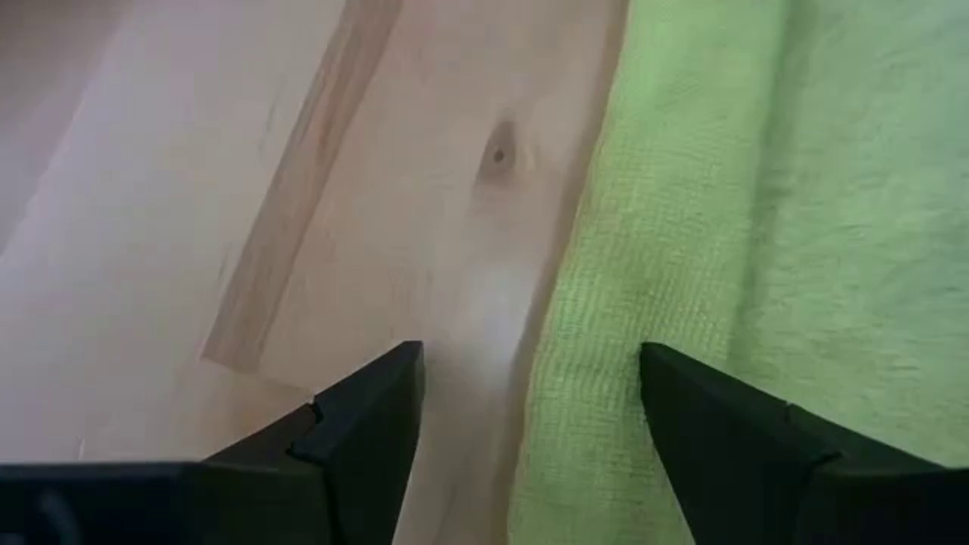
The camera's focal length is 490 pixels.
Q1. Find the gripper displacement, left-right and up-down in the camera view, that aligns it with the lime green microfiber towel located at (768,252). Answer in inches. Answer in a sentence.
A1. The move is 2.3 inches right and 0.8 inches up.

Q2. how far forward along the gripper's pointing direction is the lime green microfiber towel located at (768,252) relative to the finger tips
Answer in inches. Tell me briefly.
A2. Approx. 0.8 inches.

